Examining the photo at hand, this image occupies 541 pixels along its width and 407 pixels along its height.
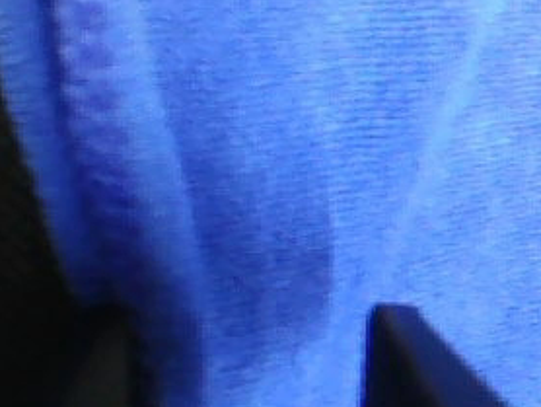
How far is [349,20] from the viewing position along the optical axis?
0.435 ft

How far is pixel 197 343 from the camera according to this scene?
12.7 cm

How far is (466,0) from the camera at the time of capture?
14.7 centimetres

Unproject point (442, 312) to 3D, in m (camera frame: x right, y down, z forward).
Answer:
(0.028, 0.018, 0.162)

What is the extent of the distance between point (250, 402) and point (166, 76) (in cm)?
5.0

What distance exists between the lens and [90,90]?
108 millimetres

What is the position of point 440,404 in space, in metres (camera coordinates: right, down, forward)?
(0.016, 0.019, 0.094)

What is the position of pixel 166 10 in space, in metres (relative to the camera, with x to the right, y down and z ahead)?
(-0.012, -0.023, 0.113)

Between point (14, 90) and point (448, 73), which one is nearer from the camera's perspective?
point (14, 90)

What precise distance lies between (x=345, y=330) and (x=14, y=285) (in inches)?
2.23

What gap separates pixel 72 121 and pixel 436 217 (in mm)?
69

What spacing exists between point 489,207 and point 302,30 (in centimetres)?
5.4

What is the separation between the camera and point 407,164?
0.485 ft

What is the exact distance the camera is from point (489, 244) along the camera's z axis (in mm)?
166

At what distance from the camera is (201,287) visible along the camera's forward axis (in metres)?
0.126

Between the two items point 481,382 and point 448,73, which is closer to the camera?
point 481,382

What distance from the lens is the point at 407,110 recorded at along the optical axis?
0.145 meters

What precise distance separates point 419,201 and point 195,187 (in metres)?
0.044

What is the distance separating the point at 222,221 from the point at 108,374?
0.029 metres

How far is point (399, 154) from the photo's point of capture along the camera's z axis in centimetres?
14.6
